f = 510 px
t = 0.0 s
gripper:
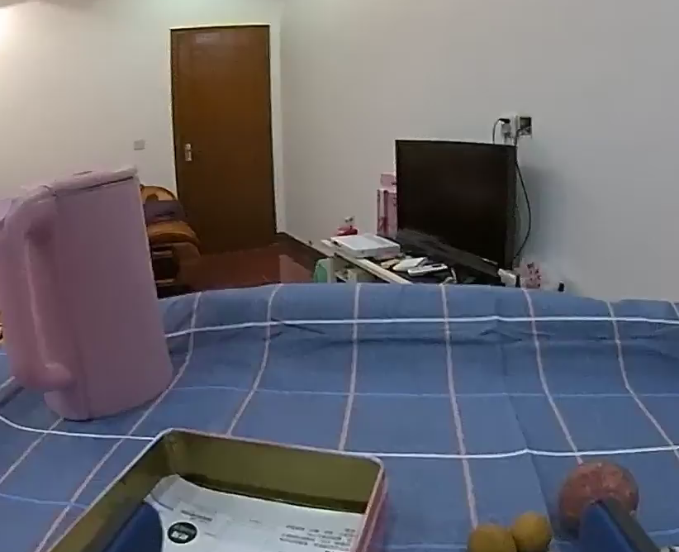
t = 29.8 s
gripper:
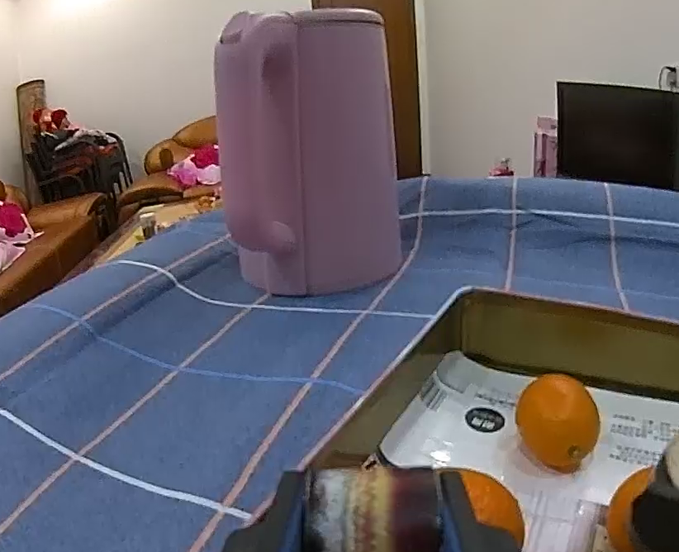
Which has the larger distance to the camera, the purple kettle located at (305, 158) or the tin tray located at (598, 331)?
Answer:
the purple kettle
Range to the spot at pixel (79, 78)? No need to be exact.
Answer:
about 372 centimeters
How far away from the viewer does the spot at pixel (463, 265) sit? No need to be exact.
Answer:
about 41 centimeters
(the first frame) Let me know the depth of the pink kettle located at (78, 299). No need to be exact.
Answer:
about 39 centimeters
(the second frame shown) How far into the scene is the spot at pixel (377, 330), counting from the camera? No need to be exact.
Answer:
about 31 centimeters
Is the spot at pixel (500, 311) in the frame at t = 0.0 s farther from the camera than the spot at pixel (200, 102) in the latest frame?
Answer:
no
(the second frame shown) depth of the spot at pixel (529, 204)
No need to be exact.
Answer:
about 44 centimeters
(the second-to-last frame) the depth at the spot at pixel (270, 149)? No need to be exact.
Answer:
about 448 centimeters
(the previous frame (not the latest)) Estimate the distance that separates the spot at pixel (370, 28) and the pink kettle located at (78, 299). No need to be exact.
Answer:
about 276 centimeters
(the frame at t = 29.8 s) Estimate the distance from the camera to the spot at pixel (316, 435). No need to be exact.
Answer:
about 22 centimeters
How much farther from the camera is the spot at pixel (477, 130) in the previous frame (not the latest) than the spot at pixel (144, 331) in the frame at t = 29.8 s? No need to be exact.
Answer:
165 centimeters
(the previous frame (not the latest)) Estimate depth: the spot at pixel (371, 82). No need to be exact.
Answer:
about 277 centimeters
